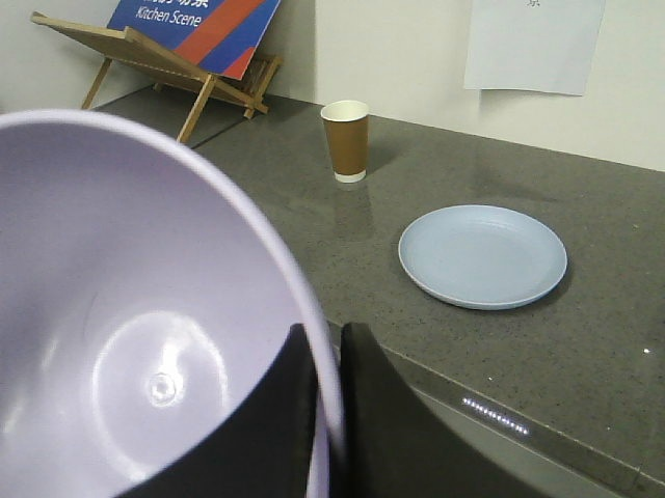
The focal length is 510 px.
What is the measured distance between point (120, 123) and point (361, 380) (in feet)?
0.27

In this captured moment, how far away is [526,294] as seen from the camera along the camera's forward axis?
65.9 centimetres

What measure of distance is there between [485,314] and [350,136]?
1.315ft

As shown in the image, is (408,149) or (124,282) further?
(408,149)

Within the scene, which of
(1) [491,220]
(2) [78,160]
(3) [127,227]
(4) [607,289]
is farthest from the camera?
(1) [491,220]

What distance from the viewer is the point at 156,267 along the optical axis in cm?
17.0

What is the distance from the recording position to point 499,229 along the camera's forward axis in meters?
0.78

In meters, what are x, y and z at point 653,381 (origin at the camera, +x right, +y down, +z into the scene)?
(0.346, 0.161, 0.554)

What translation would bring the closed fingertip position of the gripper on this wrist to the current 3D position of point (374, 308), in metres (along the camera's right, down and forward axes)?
(0.057, 0.072, 0.562)

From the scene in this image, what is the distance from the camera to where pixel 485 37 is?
2.973ft

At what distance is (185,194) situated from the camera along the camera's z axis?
14.7 cm

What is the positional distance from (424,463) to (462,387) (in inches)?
21.48

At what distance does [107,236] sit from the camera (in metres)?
0.17

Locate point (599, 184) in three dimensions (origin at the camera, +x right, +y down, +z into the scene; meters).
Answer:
(0.457, -0.083, 0.879)

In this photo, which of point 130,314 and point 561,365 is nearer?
point 130,314

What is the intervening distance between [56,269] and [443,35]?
0.98 metres

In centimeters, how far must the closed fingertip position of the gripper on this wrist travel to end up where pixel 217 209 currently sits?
5.6

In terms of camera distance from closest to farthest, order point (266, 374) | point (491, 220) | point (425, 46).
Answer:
1. point (266, 374)
2. point (491, 220)
3. point (425, 46)

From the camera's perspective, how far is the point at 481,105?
1036 mm

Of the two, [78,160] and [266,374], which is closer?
[266,374]

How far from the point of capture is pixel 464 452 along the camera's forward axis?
69mm

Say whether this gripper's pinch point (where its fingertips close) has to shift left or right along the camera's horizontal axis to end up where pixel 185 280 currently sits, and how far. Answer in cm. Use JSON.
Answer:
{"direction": "left", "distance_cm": 4.8}

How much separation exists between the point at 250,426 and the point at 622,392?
588 mm

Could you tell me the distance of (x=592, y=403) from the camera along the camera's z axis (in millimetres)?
540

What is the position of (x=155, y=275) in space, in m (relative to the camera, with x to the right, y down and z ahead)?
(-0.059, 0.014, 0.172)

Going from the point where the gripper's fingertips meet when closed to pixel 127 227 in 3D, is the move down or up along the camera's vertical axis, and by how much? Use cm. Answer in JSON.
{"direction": "up", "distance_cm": 3.2}

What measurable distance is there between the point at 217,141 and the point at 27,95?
0.53 metres
